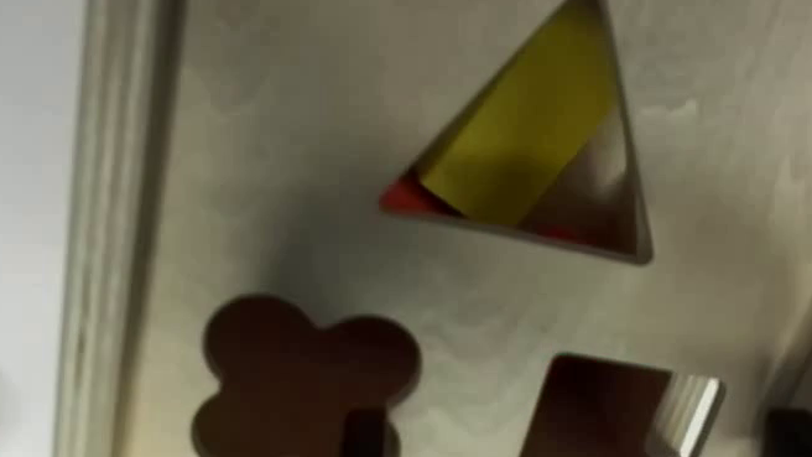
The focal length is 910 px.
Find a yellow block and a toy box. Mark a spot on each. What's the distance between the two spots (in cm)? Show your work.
Yellow block: pixel (529, 123), depth: about 15.0 cm
Toy box: pixel (459, 317), depth: about 15.8 cm
Offset in the image plane: about 3.4 cm
Depth offset = 15.8 - 15.0 = 0.8 cm
Total distance = sqrt(offset in the image plane^2 + depth offset^2) = sqrt(3.4^2 + 0.8^2) = 3.5 cm
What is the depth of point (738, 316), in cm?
16.0
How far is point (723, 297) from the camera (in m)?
0.158
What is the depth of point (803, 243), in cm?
15.4
